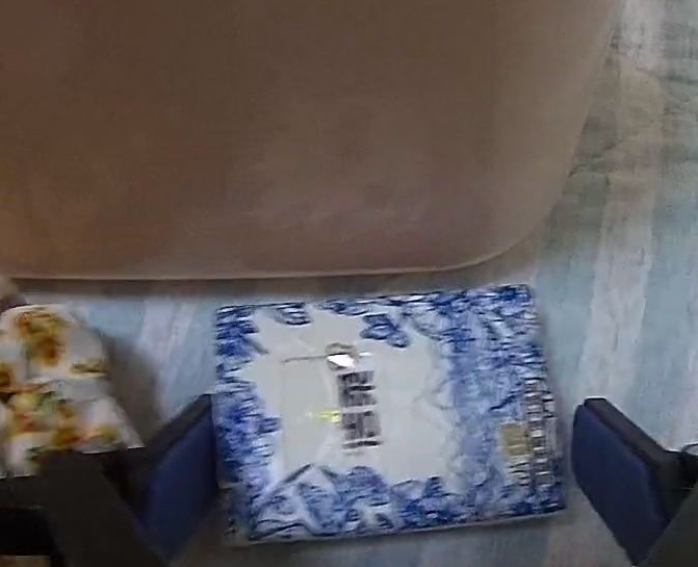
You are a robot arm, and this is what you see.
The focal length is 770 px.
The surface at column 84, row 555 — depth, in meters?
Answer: 0.074m
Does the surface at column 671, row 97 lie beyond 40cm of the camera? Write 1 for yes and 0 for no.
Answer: 0
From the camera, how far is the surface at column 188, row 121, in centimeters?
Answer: 11.3cm
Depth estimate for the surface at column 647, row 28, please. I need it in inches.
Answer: 7.7in
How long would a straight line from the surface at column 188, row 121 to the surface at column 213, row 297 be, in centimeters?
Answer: 6.6cm
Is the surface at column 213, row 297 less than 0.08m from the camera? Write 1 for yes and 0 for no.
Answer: 0
